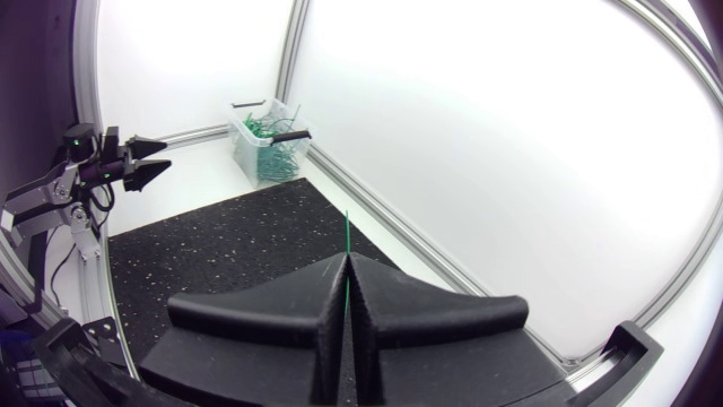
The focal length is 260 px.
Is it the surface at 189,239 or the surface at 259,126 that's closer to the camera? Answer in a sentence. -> The surface at 189,239 is the nearer one.
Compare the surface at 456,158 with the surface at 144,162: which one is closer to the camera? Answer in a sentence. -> Pretty sure it's the surface at 144,162.
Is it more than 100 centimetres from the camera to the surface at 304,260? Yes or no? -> no
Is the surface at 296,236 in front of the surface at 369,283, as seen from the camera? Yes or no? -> no
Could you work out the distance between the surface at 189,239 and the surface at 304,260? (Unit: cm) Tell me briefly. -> Best guess: 26.4 centimetres.
